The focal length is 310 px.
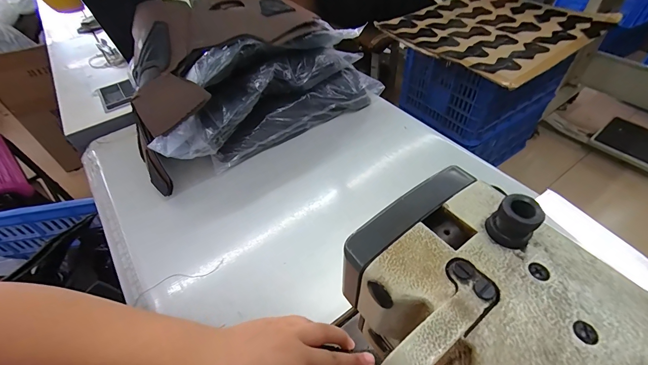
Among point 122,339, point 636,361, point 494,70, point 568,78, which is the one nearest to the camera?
point 636,361

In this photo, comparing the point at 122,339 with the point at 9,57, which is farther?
the point at 9,57

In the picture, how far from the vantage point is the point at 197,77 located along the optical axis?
42.4cm

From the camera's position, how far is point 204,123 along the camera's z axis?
42.6 centimetres

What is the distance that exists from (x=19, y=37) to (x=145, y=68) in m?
1.113

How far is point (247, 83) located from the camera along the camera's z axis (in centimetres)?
43.6

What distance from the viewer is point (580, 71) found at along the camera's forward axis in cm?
158.4

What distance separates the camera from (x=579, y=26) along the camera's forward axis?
42.61 inches

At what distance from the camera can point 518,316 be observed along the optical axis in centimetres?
11.0

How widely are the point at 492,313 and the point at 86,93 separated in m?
0.778

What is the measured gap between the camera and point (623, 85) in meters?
1.549

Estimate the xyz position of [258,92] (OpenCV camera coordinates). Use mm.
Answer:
(-92, -126, 431)

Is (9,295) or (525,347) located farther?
(9,295)

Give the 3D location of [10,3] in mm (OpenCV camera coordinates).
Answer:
(-1144, -651, 1119)

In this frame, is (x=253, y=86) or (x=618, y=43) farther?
(x=618, y=43)

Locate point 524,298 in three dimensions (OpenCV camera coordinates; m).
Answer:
(0.074, 0.043, 0.114)

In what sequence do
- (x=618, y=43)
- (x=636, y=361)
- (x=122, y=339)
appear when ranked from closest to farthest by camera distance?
(x=636, y=361), (x=122, y=339), (x=618, y=43)

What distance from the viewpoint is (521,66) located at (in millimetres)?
942

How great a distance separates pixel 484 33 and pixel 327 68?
2.923 feet

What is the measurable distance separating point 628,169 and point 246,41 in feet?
5.885

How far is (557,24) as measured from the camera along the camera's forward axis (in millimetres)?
1106

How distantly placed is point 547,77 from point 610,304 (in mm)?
1350

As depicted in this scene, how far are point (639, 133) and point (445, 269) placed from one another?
6.075ft
